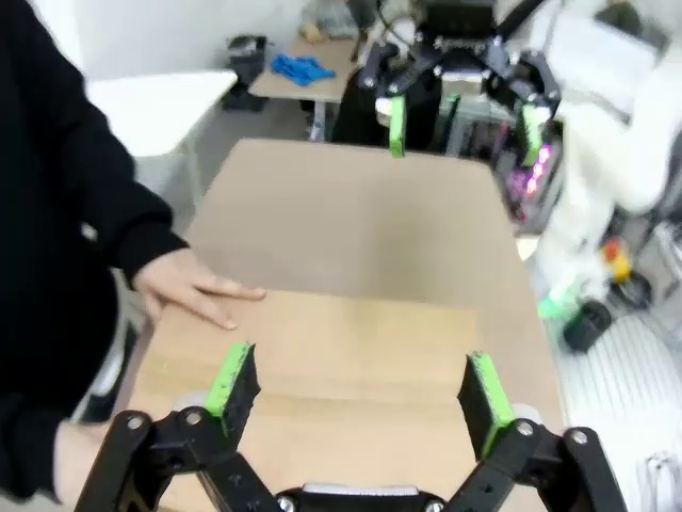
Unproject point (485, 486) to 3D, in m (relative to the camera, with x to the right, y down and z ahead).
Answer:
(0.033, 0.051, 0.074)

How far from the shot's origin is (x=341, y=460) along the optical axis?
0.296m

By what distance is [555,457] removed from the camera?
0.277ft

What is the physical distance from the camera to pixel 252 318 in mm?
396

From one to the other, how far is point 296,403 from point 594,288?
0.713m

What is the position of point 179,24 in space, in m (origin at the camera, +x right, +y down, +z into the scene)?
(-1.090, -1.595, 2.103)

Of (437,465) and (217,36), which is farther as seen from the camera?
(217,36)

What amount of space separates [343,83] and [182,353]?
1.437m

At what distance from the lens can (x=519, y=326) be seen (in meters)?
0.533

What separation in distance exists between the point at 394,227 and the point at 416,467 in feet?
1.464

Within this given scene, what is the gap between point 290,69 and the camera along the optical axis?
5.098ft

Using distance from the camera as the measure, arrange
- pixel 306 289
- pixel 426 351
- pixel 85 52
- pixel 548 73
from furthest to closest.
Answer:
pixel 85 52 > pixel 306 289 > pixel 426 351 > pixel 548 73

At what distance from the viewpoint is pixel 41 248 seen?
0.351 metres

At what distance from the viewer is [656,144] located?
0.449m

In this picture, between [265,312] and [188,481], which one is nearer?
[188,481]

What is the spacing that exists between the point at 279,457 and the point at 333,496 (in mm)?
250

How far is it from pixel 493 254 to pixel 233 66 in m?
2.572

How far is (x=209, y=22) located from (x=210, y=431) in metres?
3.088

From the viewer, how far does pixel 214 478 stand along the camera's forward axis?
74mm

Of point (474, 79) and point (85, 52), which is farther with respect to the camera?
point (85, 52)

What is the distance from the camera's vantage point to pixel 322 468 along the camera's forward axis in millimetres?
290

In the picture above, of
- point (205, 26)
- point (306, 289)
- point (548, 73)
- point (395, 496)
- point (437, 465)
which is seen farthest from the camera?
point (205, 26)

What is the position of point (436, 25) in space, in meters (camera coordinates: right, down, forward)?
(0.071, -0.177, 0.248)
